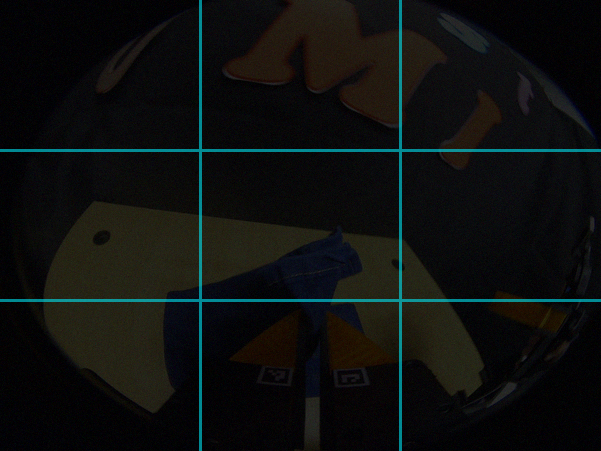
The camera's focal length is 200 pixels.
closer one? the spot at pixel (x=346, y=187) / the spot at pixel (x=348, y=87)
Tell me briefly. The nearer one is the spot at pixel (x=348, y=87).
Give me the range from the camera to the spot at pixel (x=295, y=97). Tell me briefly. The depth is 28.5 cm.
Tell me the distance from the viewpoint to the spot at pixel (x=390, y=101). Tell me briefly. It's roughly 29.7 cm from the lens.
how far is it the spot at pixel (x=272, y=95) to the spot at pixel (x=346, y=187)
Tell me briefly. 30.3 cm or so.
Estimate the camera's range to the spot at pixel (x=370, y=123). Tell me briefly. Maybe 34.0 cm.
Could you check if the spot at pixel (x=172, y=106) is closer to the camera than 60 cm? Yes.
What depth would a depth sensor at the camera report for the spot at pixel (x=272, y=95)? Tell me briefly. Looks like 27.3 cm.
